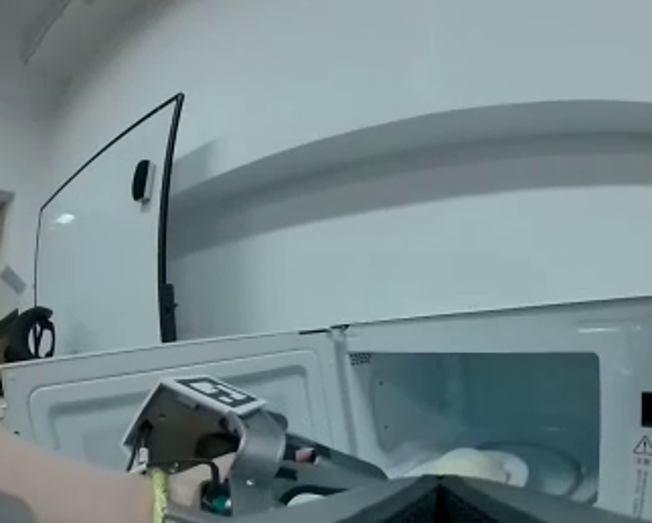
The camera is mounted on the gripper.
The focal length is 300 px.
Q: Find which of the dish at (464,465) and pixel (363,376) lies farther from the camera. Use a full sentence.
A: Of the pair the dish at (464,465) and pixel (363,376), the one farther out is pixel (363,376).
Q: Can you estimate how far pixel (363,376) is from the dish at (464,465)? Use a full sentence.
A: The segment joining the dish at (464,465) and pixel (363,376) has a length of 0.164 meters.
Q: Guess how far pixel (620,459) is from the lens. Use a full sentence.
A: Pixel (620,459) appears at a camera distance of 0.098 meters.
Q: Can you tell how far pixel (401,157) is from the camera? Use a full sentence.
A: The estimated depth of pixel (401,157) from the camera is 0.808 meters.
Q: Depth reading at pixel (397,126)? Use a full sentence.
A: The photo places pixel (397,126) at a depth of 0.711 meters.
Q: I'd like to know which is nearer the camera: pixel (355,195) or pixel (491,201). Use a full sentence.
A: Looking at pixel (355,195) and pixel (491,201), what sits nearer the lens is pixel (491,201).
Q: Are the camera and pixel (430,177) less than 1 meter apart?
A: yes
